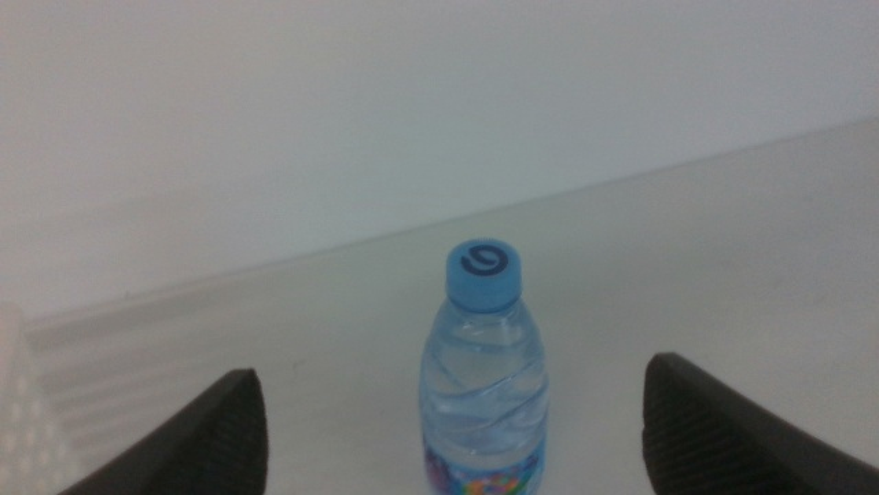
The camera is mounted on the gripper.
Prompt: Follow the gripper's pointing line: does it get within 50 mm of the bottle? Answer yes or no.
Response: No

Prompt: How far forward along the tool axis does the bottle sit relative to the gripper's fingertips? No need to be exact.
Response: The bottle lies ahead of the gripper tips, along the gripper axis, by 142 mm.

